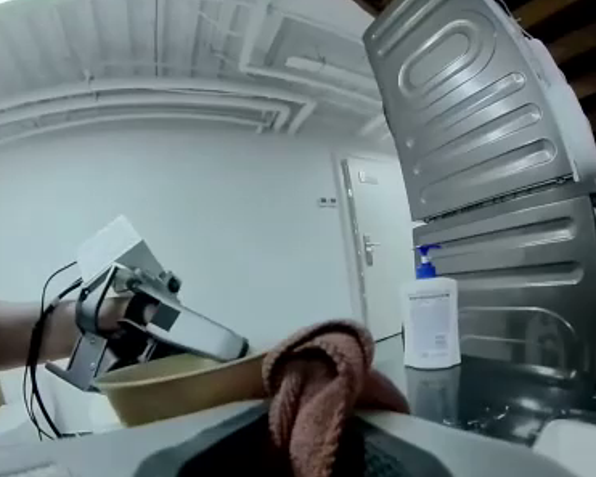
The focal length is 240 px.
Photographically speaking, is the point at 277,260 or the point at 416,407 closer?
the point at 416,407

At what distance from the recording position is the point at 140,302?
184mm

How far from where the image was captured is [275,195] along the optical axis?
2.258 metres

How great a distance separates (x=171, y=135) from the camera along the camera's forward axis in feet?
6.567

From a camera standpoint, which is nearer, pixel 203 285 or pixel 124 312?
pixel 124 312

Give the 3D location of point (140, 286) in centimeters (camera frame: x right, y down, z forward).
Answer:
(-13.6, 3.8, 18.4)

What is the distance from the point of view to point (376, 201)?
267.0cm

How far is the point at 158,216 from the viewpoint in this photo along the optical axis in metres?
1.825

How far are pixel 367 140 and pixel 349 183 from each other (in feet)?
2.376

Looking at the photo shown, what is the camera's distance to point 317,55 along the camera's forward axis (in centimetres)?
180.6

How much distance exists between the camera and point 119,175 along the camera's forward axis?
1.762m

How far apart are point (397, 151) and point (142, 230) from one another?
1.852m

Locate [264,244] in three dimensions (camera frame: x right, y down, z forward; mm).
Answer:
(-294, 53, 2111)

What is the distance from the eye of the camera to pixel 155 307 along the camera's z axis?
0.588 feet

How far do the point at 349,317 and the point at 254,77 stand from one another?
2358mm

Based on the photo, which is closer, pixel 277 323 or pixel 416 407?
pixel 416 407

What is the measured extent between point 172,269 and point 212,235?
16.81 inches
